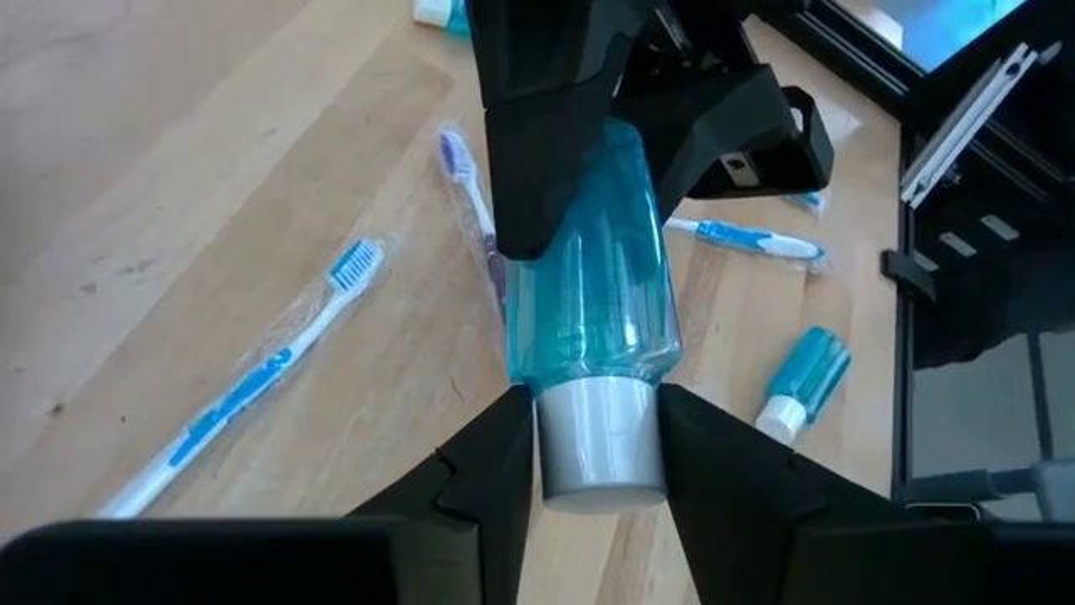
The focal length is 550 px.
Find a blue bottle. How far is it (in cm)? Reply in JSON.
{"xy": [595, 350], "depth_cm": 10.3}
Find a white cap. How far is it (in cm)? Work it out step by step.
Position in the image: (598, 431)
Edges: (593, 379), (606, 512)
Size in the image = sqrt((606 - 593)^2 + (512 - 379)^2) = 134 px
Actual size: about 2.5 cm
Distance from the camera = focal length * actual size / size in the image = 550 * 2.5 / 134 = 10.3 cm
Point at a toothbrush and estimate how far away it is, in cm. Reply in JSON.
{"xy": [353, 271], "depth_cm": 25.7}
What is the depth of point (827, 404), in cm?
35.9
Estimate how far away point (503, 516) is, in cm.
7.2
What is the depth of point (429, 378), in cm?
26.2
